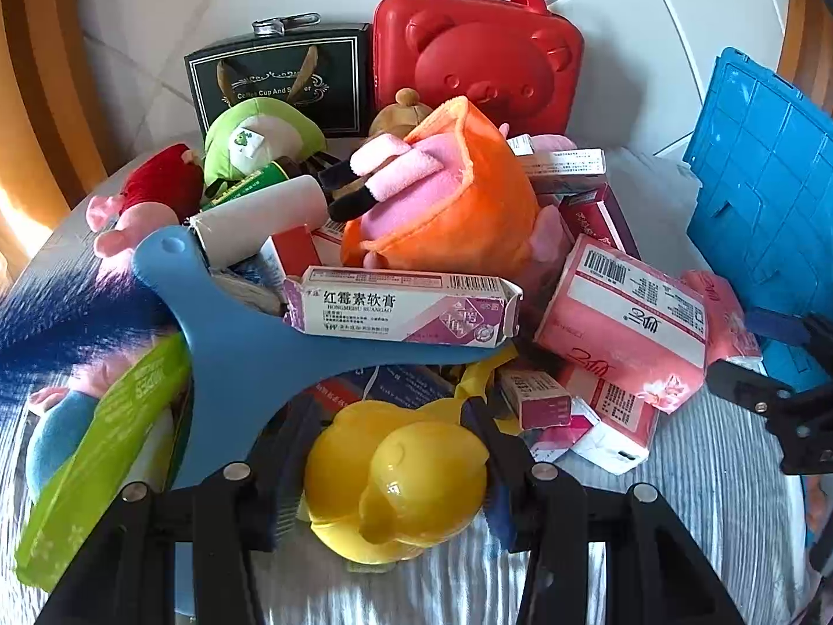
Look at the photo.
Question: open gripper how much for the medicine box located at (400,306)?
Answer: about 3.3 cm

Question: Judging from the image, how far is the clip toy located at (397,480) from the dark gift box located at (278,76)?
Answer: about 51.6 cm

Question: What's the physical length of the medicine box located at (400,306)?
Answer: about 11.6 cm

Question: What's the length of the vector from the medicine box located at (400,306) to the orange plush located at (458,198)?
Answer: about 5.8 cm

